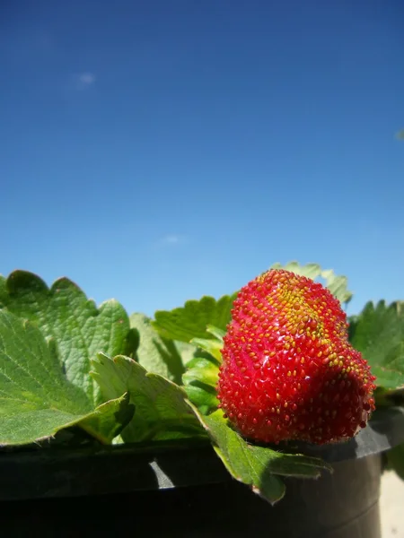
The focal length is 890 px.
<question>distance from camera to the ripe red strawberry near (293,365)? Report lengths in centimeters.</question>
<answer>About 19.9 centimeters</answer>
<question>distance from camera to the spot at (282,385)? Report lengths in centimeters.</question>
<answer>About 19.8 centimeters</answer>
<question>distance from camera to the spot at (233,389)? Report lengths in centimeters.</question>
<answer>About 20.2 centimeters</answer>
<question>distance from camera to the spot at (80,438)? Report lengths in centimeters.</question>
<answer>About 20.7 centimeters</answer>
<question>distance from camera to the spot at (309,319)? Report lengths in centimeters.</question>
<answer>About 20.4 centimeters</answer>
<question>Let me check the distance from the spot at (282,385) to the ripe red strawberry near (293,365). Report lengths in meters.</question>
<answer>About 0.005 meters</answer>
